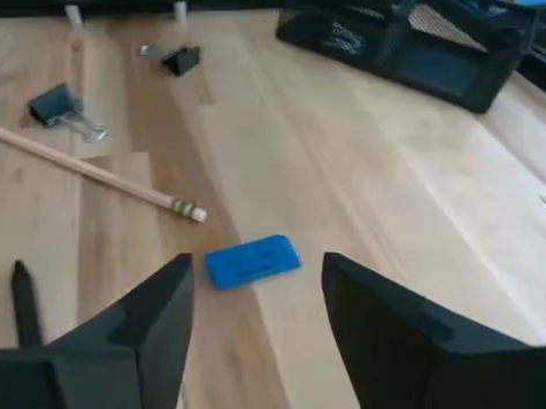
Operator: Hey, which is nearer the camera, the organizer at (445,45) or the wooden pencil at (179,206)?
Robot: The wooden pencil
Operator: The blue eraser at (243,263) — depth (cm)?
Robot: About 19.4 centimeters
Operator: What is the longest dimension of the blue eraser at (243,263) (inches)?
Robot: About 1.9 inches
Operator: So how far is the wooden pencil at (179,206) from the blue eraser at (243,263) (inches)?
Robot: About 2.0 inches
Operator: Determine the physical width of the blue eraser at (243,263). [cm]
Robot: About 2.0 centimeters
